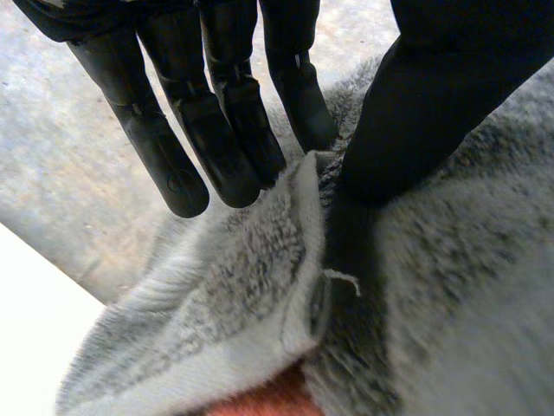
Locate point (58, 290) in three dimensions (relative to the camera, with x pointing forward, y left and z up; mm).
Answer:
(365, 238, -86)

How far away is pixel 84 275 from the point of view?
1.340 feet

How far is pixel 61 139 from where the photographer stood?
39.9 centimetres

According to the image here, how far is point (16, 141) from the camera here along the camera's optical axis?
0.388 meters

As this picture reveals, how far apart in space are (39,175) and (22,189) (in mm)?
24

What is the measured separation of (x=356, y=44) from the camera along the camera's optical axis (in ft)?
1.561

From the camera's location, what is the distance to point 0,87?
38.3 cm

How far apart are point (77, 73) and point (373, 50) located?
389 millimetres

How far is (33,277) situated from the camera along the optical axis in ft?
1.158

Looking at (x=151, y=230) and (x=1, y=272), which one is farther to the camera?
(x=151, y=230)

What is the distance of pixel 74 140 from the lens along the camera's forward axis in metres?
0.401

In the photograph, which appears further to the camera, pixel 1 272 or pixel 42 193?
pixel 42 193

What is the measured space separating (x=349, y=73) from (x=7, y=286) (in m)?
0.465

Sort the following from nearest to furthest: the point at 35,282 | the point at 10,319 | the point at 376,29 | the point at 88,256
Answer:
the point at 10,319, the point at 35,282, the point at 88,256, the point at 376,29

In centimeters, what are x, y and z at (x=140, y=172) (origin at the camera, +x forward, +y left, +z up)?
(42.0, 17.0, 4.7)

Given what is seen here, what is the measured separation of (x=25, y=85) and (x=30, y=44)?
0.047m

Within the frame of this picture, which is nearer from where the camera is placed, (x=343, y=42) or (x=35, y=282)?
(x=35, y=282)

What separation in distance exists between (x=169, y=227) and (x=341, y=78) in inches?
12.01

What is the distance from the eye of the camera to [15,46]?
38.5cm

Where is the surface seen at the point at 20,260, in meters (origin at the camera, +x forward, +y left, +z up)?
(0.358, 0.274, -0.053)

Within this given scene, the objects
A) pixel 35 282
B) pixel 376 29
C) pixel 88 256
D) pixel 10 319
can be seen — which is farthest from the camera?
pixel 376 29

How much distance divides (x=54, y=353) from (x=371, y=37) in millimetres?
531

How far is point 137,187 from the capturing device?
41.8cm
